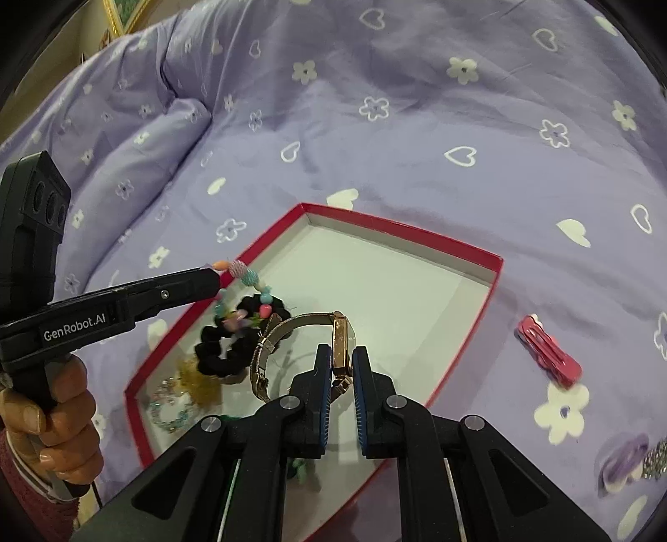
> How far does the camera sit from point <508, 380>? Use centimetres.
12.5 centimetres
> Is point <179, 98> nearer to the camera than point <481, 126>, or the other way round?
point <481, 126>
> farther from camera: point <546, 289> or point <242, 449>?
point <546, 289>
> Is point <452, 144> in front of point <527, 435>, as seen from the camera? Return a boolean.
false
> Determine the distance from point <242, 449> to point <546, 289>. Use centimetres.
20.2 centimetres
